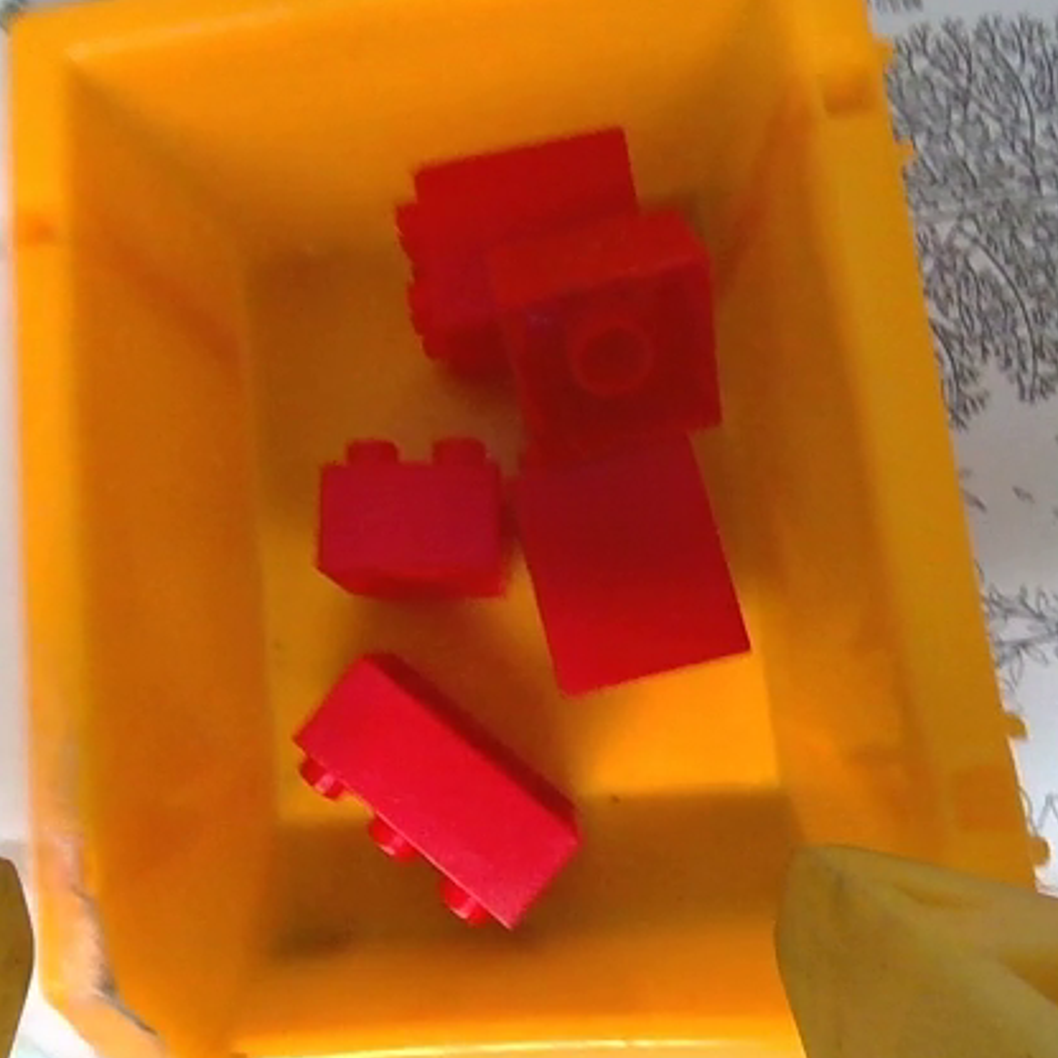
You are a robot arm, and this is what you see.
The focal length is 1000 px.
Prompt: is the red lego at (453,802) thinner than 5 centimeters across
Answer yes or no.
Response: yes

Prompt: How long is the red lego at (453,802) at its longest point? Give it in centimeters.
Response: approx. 4.7 centimeters

Prompt: Please compute the straight-line distance between the red lego at (453,802) and the orange rectangular plastic bin at (222,133). Give it in centimeters.
Response: approx. 11.7 centimeters

Prompt: What's the range from the camera to the orange rectangular plastic bin? Give it in centimeters.
Response: approx. 16.4 centimeters

